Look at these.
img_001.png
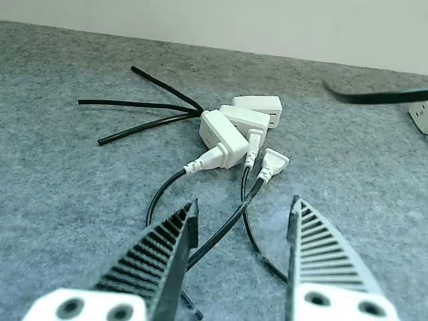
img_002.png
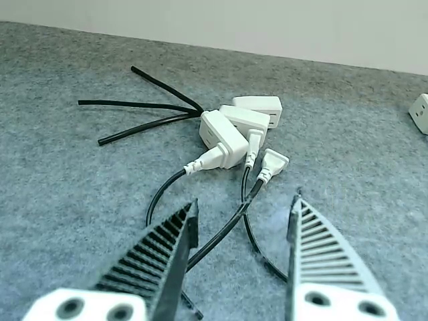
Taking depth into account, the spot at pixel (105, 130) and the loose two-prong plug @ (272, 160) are 15 cm apart.
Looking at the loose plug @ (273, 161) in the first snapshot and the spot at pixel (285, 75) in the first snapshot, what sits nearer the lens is the loose plug @ (273, 161) in the first snapshot.
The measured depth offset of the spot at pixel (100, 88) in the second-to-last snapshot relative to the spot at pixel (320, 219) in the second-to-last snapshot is 20 cm.
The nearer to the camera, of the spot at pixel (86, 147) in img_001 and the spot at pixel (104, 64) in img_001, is the spot at pixel (86, 147) in img_001.
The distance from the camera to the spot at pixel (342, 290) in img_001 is 8 cm.
